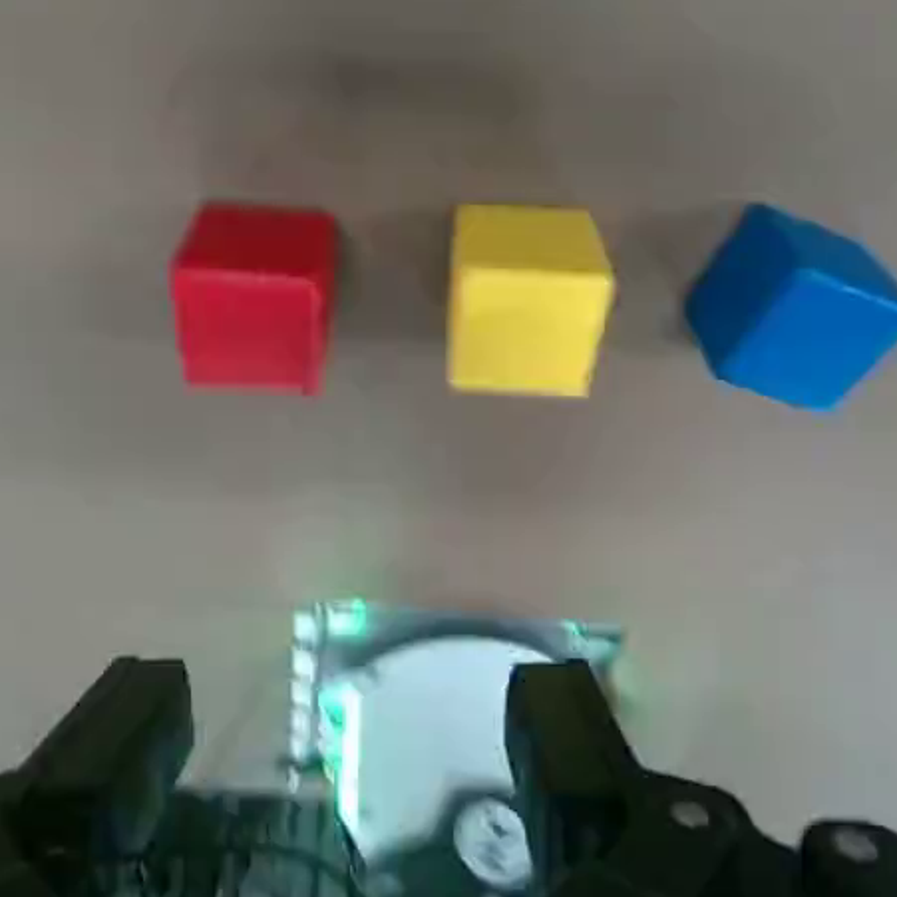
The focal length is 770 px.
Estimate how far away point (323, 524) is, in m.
0.401
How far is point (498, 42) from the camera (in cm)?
24.4
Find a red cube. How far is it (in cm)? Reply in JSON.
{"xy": [255, 295], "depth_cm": 24.9}
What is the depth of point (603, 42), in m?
0.243
